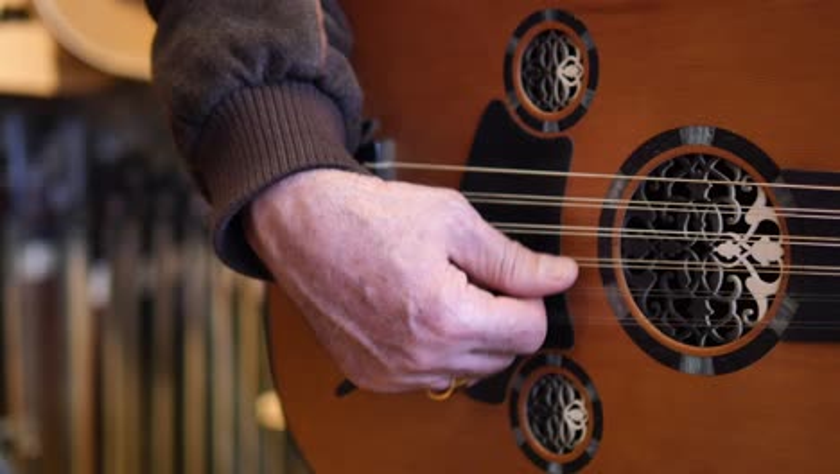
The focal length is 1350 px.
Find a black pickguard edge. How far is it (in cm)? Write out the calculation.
Location: (526, 158)
Edges: (498, 101), (501, 399)
Apparent span = sqrt((501 - 498)^2 + (399 - 101)^2) = 298 px
Actual span ≈ 12.8 cm
Depth = focal length * actual span / apparent span = 1350 * 12.8 / 298 = 58.0 cm
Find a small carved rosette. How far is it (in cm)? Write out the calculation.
Location: (697, 250)
Edges: (686, 128), (709, 374)
Apparent span = sqrt((709 - 686)^2 + (374 - 128)^2) = 247 px
Actual span ≈ 9.7 cm
Depth = focal length * actual span / apparent span = 1350 * 9.7 / 247 = 53.0 cm
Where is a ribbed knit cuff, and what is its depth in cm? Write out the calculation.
Location: (262, 155)
Edges: (214, 245), (313, 87)
Apparent span = sqrt((313 - 214)^2 + (245 - 87)^2) = 186 px
Actual span ≈ 7.8 cm
Depth = focal length * actual span / apparent span = 1350 * 7.8 / 186 = 56.6 cm
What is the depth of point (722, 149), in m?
0.52
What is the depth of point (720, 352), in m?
0.52
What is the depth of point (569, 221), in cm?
56.1
